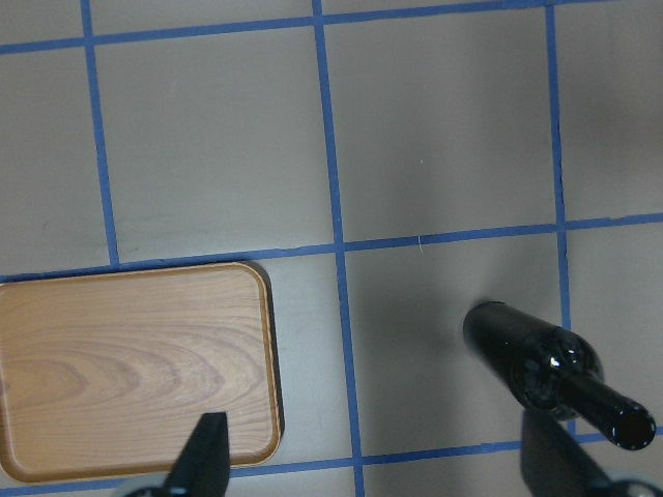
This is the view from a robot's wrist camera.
Prompt: If the left and right halves of the photo were swapped, would the tray located at (136, 367) end up in the right half?
[A] yes [B] no
Response: A

Prompt: Holding the gripper still, which way must the standing bottle located at (554, 367) be shifted, right or left as the camera sees it, to end up at the gripper?
[A] left [B] right
Response: A

Prompt: Which side should I shove the tray located at (136, 367) from, left or right, so it slides out of the frame across the closer side edge?
[A] left [B] right
Response: B

